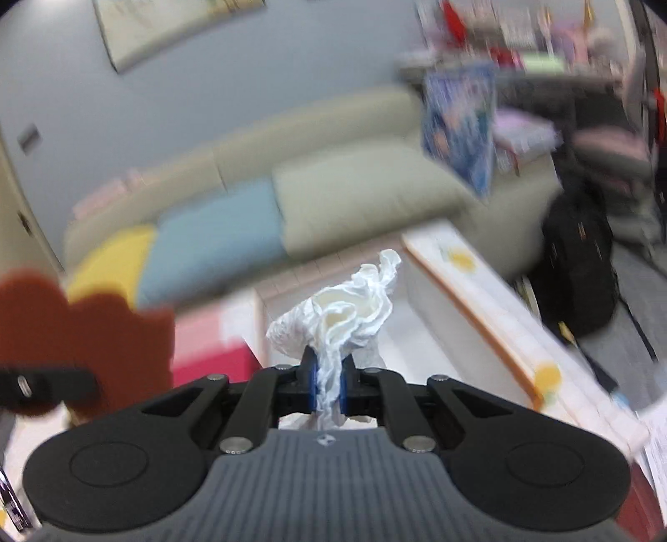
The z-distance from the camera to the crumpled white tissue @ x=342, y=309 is 5.1 inches.
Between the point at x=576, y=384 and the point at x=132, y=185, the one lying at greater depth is the point at x=132, y=185.
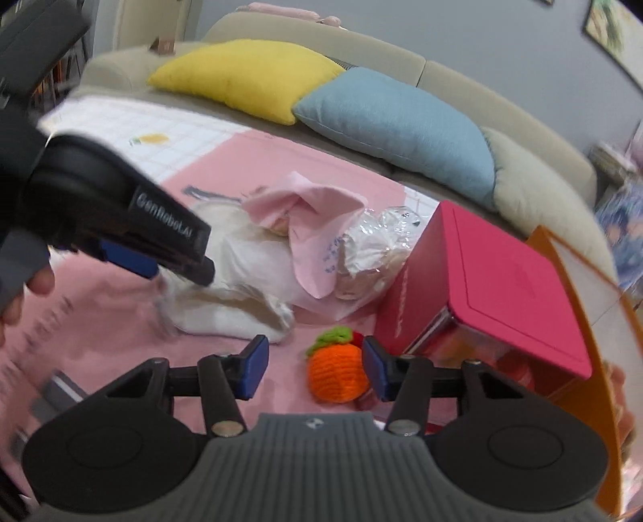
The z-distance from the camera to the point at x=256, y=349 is 4.4 inches.
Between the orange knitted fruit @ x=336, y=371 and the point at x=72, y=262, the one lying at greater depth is the point at x=72, y=262.
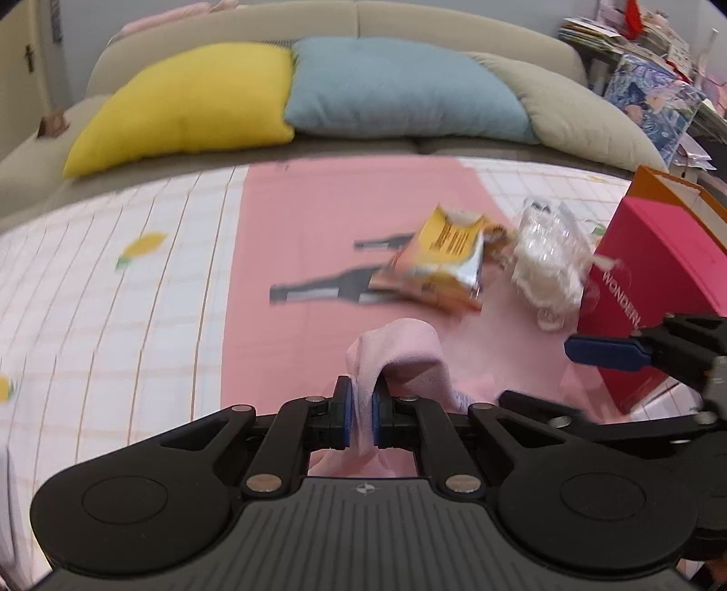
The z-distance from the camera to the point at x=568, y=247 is 8.9 inches.
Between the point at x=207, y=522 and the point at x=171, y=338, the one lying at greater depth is the point at x=171, y=338.
